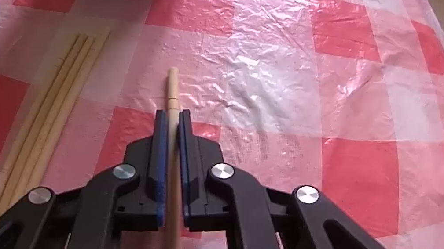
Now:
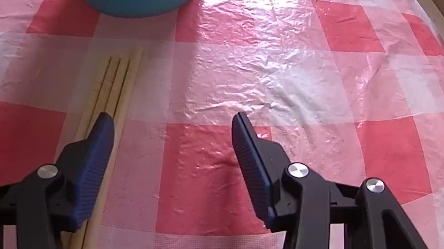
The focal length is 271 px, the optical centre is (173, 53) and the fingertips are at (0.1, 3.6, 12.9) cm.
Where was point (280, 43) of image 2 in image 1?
[258, 36]
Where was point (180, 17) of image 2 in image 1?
out of view
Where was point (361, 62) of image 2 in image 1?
[349, 69]
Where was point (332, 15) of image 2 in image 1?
[327, 12]
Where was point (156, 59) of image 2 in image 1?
[121, 41]
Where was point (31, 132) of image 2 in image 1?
out of view
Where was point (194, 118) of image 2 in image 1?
[143, 105]
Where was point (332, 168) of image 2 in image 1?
[282, 185]
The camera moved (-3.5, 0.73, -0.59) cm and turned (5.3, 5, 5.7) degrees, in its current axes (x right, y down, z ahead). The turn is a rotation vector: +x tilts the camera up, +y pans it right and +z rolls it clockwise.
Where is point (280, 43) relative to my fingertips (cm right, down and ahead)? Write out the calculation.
Match in image 1: (258, 36)
Lens distortion: too large to triangulate
Depth by eye ≈ 17.4 cm
Right of the camera ≈ 7.3 cm
Down from the camera ≈ -0.7 cm
Offset = (right, down, depth) - fingertips = (7.3, -0.7, 17.4) - (0.1, 3.6, 12.9) = (7.2, -4.3, 4.5) cm
Between the fingers? no
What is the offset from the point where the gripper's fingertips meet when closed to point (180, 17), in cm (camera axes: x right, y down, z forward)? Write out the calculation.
Match in image 1: out of view, so can't triangulate
Depth by eye ≈ 18.9 cm
Right of the camera = (x - centre x) × depth / focal length = (180 - 173) × 18.9 / 271 = 0.5 cm
Down from the camera = (y - centre y) × depth / focal length = (17 - 53) × 18.9 / 271 = -2.5 cm
Offset = (right, down, depth) - fingertips = (0.5, -2.5, 18.9) - (0.1, 3.6, 12.9) = (0.4, -6.1, 6.0) cm
Between the fingers? no
